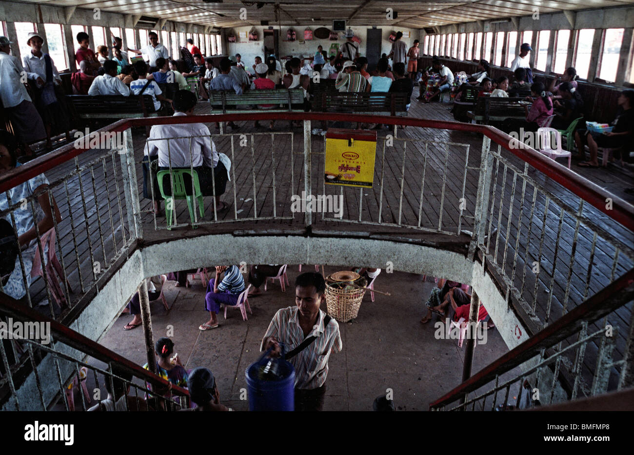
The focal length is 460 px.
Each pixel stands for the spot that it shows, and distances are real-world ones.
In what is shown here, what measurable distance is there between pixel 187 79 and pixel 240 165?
31.0ft

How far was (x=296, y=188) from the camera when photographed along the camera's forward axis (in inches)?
264

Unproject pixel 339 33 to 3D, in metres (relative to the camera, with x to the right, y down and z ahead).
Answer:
(1.50, -12.84, 30.83)

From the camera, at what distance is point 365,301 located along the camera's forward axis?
30.6ft

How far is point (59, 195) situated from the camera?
6176 millimetres

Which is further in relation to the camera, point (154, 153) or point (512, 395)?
point (512, 395)

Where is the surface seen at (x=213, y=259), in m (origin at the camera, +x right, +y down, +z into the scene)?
(-1.17, 0.36, 5.25)

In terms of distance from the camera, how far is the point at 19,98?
8.08 meters

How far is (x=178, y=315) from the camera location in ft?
29.1

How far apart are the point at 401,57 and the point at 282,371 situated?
634 inches

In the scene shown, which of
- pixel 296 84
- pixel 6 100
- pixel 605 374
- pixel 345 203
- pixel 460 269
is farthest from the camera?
pixel 296 84

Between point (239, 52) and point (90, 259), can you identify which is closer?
point (90, 259)

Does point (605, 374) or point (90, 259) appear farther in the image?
point (90, 259)

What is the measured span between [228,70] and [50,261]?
7.90 meters

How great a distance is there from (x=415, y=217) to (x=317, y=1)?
12.3 m

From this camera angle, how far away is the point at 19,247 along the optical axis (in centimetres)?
275

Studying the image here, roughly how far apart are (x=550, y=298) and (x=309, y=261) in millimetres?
2796

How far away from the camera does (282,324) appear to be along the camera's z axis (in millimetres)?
3842

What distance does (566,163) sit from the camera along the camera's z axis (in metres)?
8.03

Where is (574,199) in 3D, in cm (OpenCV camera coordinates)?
(342, -37, 618)

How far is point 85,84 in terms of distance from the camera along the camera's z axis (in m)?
10.7

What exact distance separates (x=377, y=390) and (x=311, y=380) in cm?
325

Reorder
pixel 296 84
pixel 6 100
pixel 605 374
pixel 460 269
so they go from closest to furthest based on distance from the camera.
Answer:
pixel 605 374 → pixel 460 269 → pixel 6 100 → pixel 296 84
